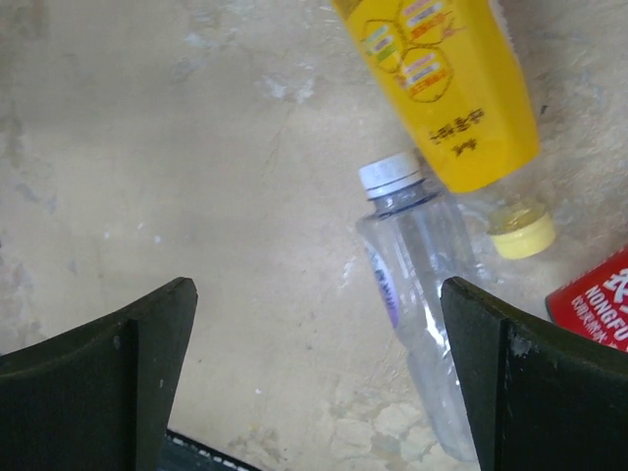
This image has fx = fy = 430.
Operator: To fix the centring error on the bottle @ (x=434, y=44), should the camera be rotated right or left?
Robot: Right
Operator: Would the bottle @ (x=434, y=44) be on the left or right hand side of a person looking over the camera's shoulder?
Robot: Right
